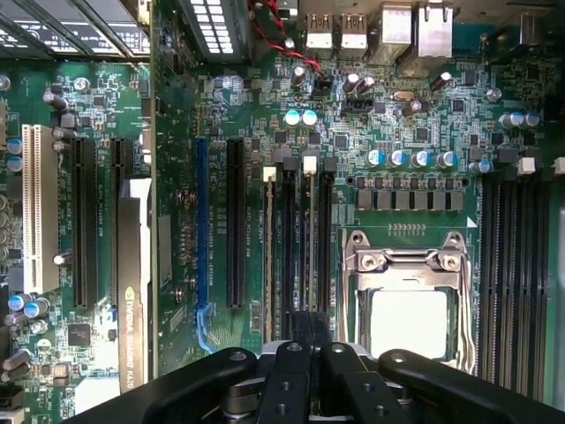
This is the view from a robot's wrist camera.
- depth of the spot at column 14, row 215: 186 millimeters.
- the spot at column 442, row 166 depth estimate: 195 millimeters.
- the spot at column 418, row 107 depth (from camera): 184 millimeters.
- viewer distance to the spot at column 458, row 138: 196 millimeters.
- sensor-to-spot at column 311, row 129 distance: 192 millimeters.
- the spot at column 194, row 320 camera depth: 177 millimeters.
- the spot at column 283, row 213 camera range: 190 millimeters.
